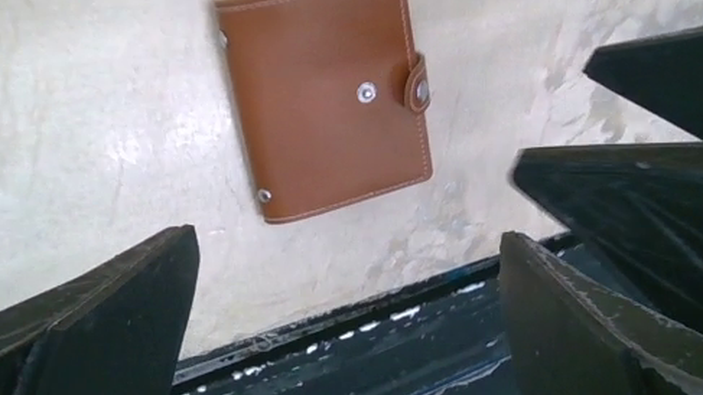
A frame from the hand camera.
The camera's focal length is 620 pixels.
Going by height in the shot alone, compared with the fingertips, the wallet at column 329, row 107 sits higher.
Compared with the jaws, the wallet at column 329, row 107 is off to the left.
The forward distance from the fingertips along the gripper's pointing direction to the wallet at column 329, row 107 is 11cm.
